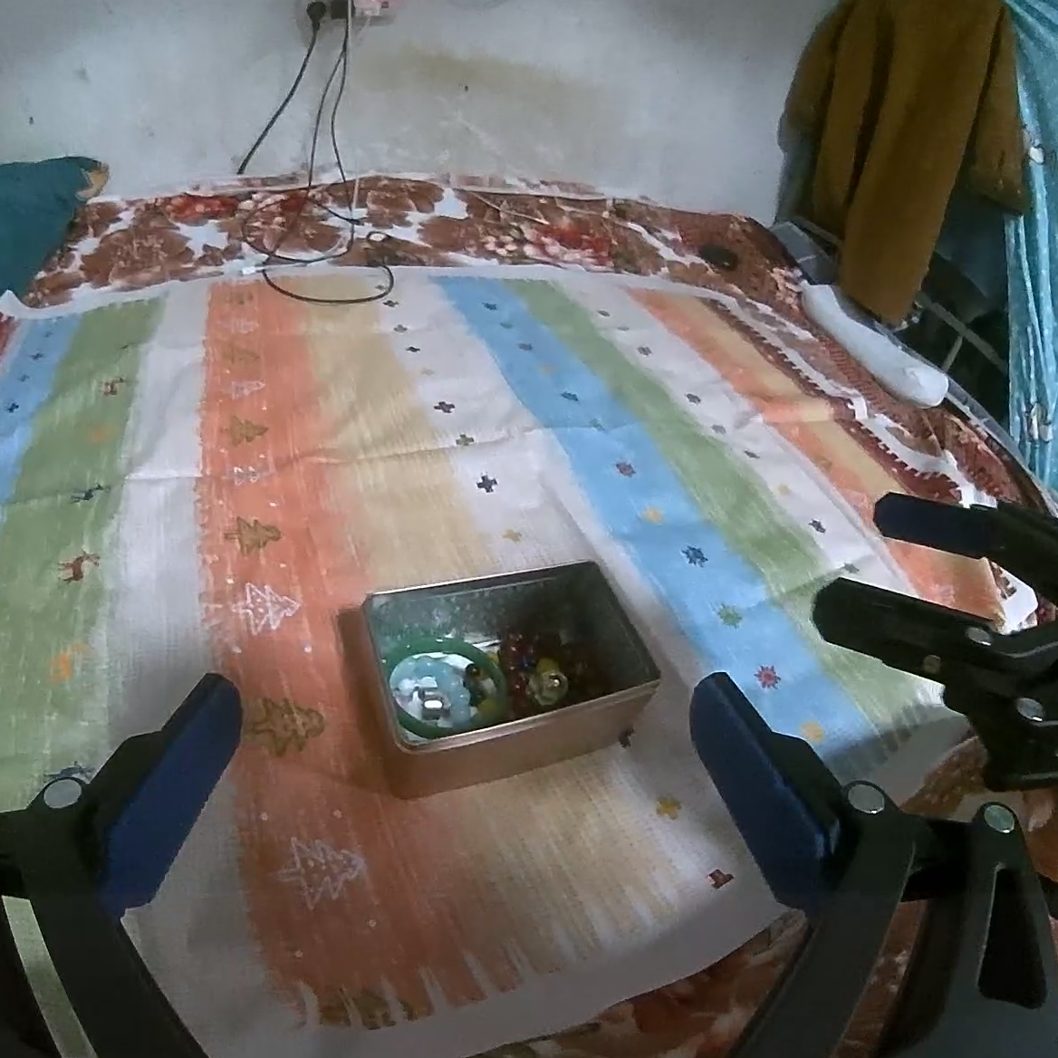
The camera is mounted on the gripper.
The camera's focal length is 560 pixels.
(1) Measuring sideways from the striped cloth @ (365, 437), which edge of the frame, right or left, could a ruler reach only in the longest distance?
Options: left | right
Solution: right
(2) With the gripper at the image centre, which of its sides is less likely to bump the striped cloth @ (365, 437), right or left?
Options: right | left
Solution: right
